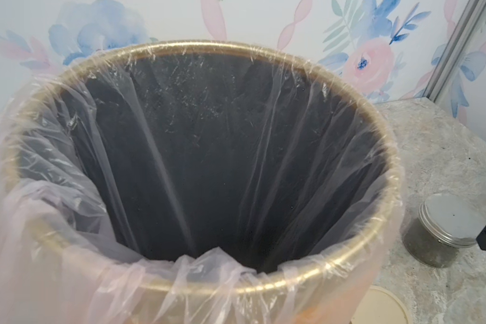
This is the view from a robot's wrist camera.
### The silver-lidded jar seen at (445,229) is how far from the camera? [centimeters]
41.9

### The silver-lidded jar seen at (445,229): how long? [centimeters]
10.1

